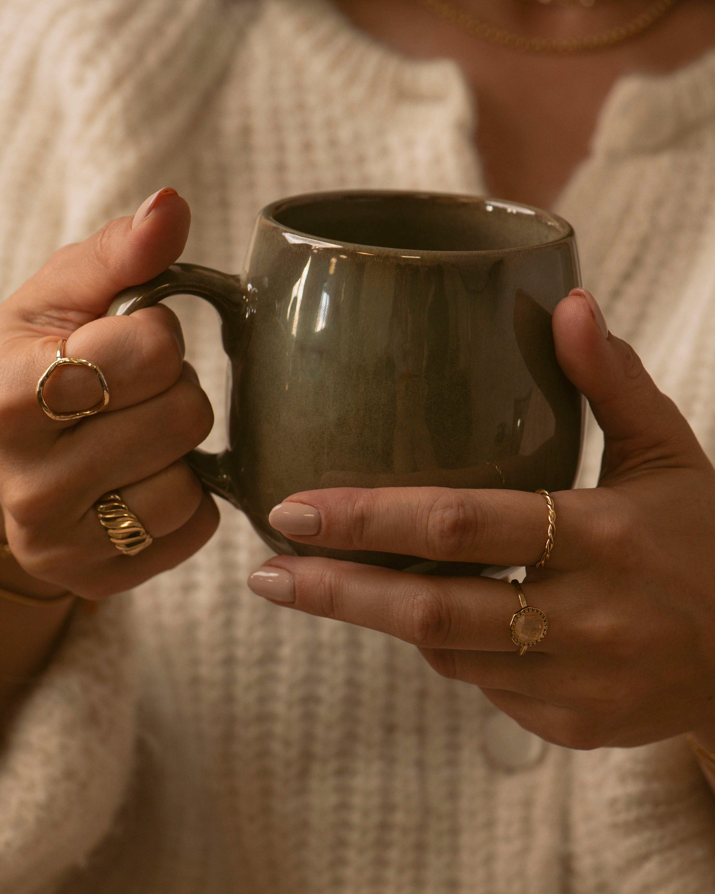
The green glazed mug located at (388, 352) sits 30.2 cm from the camera.
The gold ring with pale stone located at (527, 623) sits 32.7 cm from the camera.
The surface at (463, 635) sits 32.3 cm from the camera.
